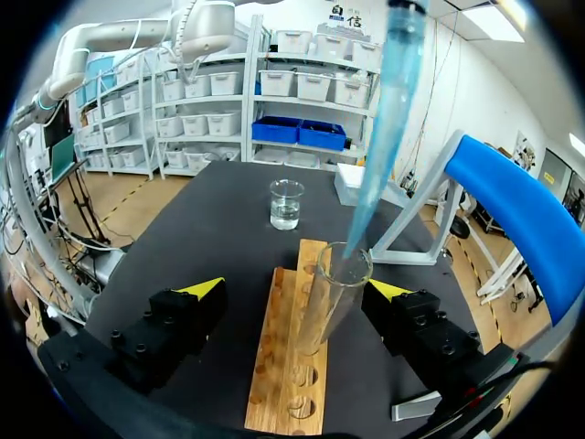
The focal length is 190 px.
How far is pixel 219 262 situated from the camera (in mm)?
301

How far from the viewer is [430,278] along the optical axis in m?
0.303

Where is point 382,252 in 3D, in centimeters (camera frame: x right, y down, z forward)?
(15.9, 7.3, 32.8)

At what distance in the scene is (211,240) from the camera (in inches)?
13.39

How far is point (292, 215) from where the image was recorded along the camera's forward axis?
1.219ft

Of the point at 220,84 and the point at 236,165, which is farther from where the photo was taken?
the point at 220,84

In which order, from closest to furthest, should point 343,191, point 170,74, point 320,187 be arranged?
point 343,191 → point 320,187 → point 170,74

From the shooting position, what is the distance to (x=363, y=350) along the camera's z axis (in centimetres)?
20.0

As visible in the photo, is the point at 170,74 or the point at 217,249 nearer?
the point at 217,249

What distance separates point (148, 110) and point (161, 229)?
8.754 ft

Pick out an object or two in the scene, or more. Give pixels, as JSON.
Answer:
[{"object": "rack", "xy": [284, 375]}, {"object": "test tube", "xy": [331, 296]}]

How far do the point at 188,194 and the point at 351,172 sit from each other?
44.5 centimetres

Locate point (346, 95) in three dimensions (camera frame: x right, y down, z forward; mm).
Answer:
(421, -984, 1357)

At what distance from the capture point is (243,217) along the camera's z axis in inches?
16.07

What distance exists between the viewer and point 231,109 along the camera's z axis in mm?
1974

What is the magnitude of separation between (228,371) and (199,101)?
2.018m

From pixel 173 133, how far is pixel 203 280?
6.887 feet

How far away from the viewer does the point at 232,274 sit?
0.940 feet
